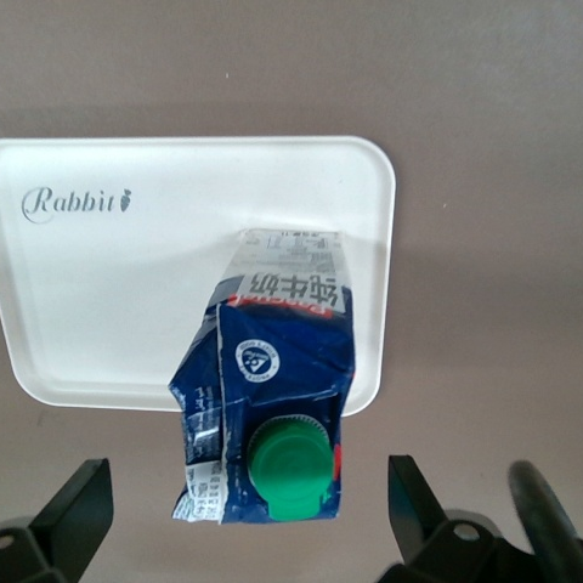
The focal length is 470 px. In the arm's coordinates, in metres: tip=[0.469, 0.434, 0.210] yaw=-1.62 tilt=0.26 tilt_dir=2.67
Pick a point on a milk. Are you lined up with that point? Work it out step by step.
Milk: pixel (272, 363)
Spot straight below the gripper: (250, 464)
Offset right in the image ~ 0.006 m
Offset up in the image ~ 0.028 m
Image right, in the arm's axes = (cos(yaw), sin(yaw)) = (cos(-1.62), sin(-1.62)) = (-0.049, -0.999)
Image up, in the arm's axes = (-sin(yaw), cos(yaw)) = (0.999, -0.049)
Move = offset right * image right + offset up * image up = 0.006 * (-0.049, -0.999) + 0.028 * (0.999, -0.049) = (0.028, -0.007) m
New position = tip + move = (0.469, 0.434) + (0.028, -0.007) = (0.497, 0.427) m
Length of the move = sqrt(0.028**2 + (-0.007)**2) = 0.029 m
Lined up (within 0.02 m)? 0.029 >= 0.02, so no
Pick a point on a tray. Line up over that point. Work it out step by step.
Tray: pixel (108, 304)
Spot straight below the gripper: (250, 464)
Offset right in the image ~ -0.147 m
Offset up in the image ~ -0.023 m (as if seen from straight overhead; perspective puts the point's pixel above the landing spot)
Image right, in the arm's axes = (cos(yaw), sin(yaw)) = (cos(-1.62), sin(-1.62)) = (-0.049, -0.999)
Image up, in the arm's axes = (-sin(yaw), cos(yaw)) = (0.999, -0.049)
Move = offset right * image right + offset up * image up = -0.147 * (-0.049, -0.999) + (-0.023) * (0.999, -0.049) = (-0.016, 0.148) m
New position = tip + move = (0.469, 0.434) + (-0.016, 0.148) = (0.453, 0.582) m
Length of the move = sqrt((-0.016)**2 + 0.148**2) = 0.149 m
Lined up already (within 0.02 m)? 0.149 >= 0.02, so no
